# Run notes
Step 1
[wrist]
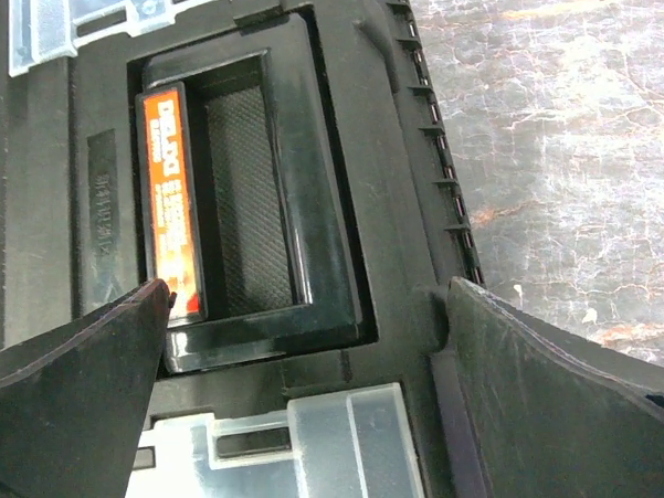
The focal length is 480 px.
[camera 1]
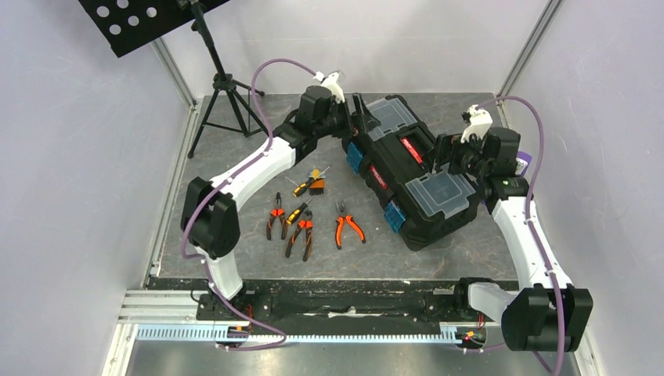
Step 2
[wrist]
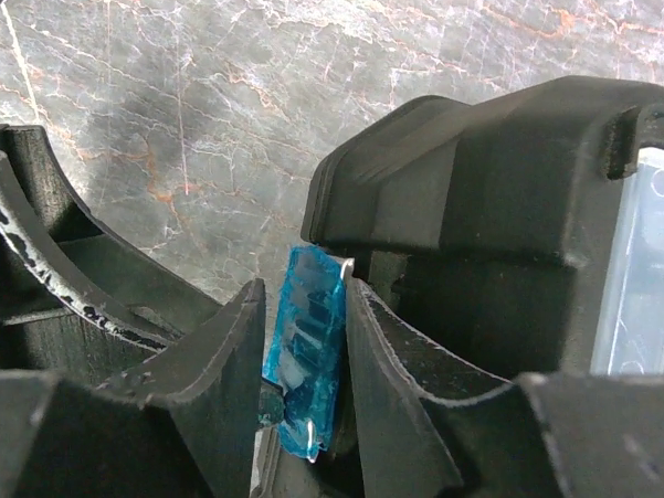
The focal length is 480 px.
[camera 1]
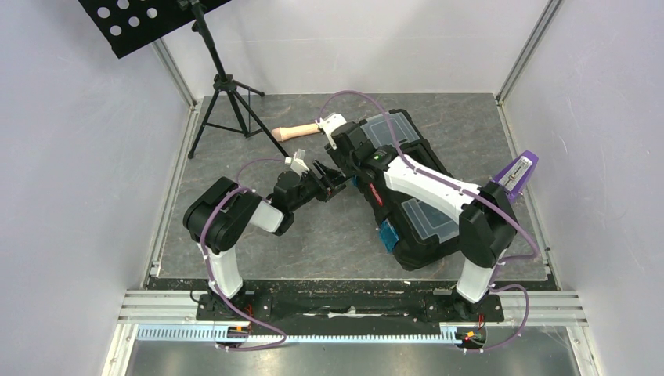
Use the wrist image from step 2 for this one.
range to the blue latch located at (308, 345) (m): 0.164
